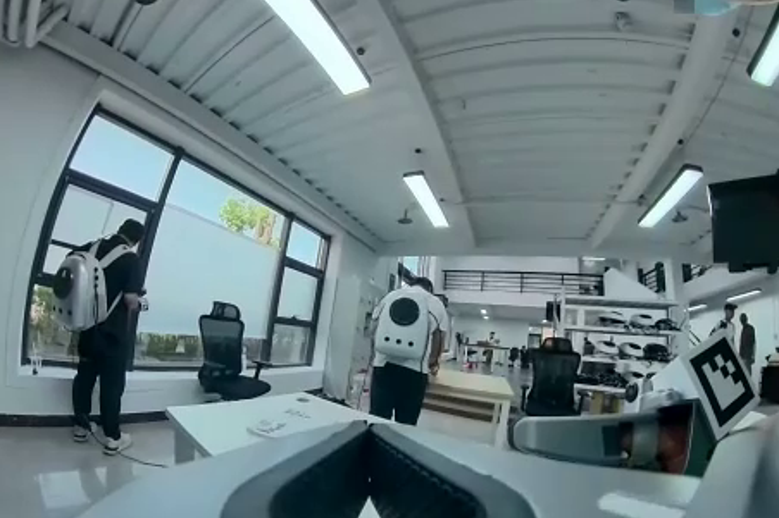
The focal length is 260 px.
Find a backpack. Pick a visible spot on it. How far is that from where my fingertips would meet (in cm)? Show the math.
Where the fingertips would meet: pixel (382, 416), depth ≈ 11.0 cm
Backpack: pixel (405, 319), depth ≈ 156.7 cm
Ahead = object depth - fingertip depth = 156.7 - 11.0 = 145.7 cm
Right of the fingertips ≈ 24.5 cm
Down from the fingertips ≈ 8.1 cm
Total distance = √(ahead² + right² + down²) = √(145.7² + 24.5² + 8.1²) = 148.0 cm
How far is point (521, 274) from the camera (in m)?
4.691
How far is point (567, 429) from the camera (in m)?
0.133
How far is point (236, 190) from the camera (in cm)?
283.4
